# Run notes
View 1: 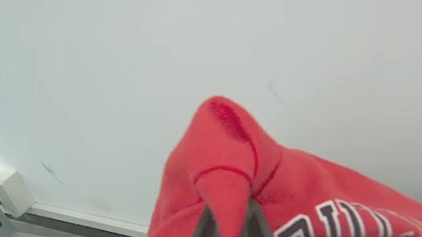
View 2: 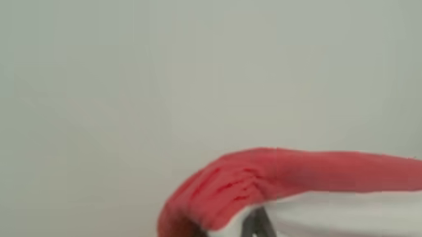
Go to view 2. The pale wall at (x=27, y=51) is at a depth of 10.2 inches.
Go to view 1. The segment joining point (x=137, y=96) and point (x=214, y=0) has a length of 6.5 inches.
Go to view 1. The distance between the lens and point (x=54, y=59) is 22.6 inches.
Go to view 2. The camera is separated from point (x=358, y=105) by 18.9 inches.
